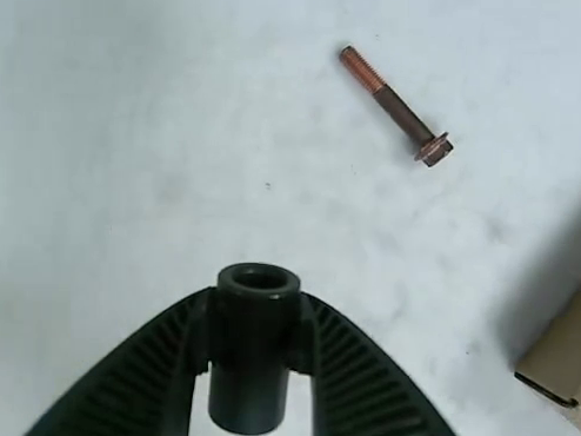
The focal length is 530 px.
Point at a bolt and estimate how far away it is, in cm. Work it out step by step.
Location: (435, 147)
Edges: (344, 65), (443, 157)
Size in pixels = √((443 - 344)² + (157 - 65)²) = 135 px
Actual size ≈ 6.6 cm
Depth = focal length · actual size / size in pixels = 530 · 6.6 / 135 = 25.9 cm
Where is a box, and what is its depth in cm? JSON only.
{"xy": [560, 367], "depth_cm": 24.0}
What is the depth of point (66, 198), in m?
0.265
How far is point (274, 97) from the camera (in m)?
0.262
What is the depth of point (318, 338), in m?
0.111
